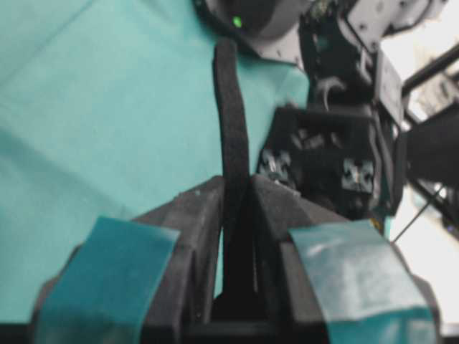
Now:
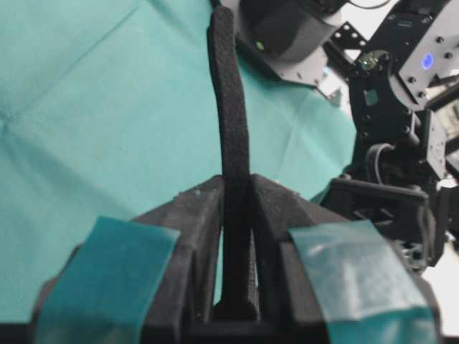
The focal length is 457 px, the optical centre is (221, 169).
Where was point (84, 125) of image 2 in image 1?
[55, 109]
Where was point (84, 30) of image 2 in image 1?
[53, 9]
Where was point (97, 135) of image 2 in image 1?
[69, 119]
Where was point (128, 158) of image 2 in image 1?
[103, 141]
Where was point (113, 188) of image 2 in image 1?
[88, 174]
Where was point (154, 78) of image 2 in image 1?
[128, 58]
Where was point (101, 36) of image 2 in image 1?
[71, 16]
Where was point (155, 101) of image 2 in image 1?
[130, 82]
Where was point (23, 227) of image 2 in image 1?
out of view
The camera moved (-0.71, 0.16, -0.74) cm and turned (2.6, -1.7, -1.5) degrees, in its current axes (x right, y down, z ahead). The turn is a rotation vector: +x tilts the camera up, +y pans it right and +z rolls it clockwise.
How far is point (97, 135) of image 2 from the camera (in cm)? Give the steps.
Match in image 1: (69, 119)
Lens distortion: small
Corrected for the turn = (69, 119) rotated by (-2.6, 1.7, 1.5) degrees = (86, 137)
Shift in x = 86 - 97 = -11 px
Pixels from centre = 86 - 221 = -135 px
Depth = (focal length · move right - pixels from centre · move ahead) / shift = (457 · (-0.71) - (-135) · (-0.74)) / (-11) = (-324.47 - 99.9) / (-11) = -424.37 / (-11) = 38.6 cm
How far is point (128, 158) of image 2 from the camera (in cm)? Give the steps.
Match in image 1: (103, 141)
Lens distortion: small
Corrected for the turn = (103, 141) rotated by (-2.6, 1.7, 1.5) degrees = (118, 159)
Shift in x = 118 - 128 = -10 px
Pixels from centre = 118 - 221 = -103 px
Depth = (focal length · move right - pixels from centre · move ahead) / shift = (457 · (-0.71) - (-103) · (-0.74)) / (-10) = (-324.47 - 76.22) / (-10) = -400.69 / (-10) = 40.1 cm
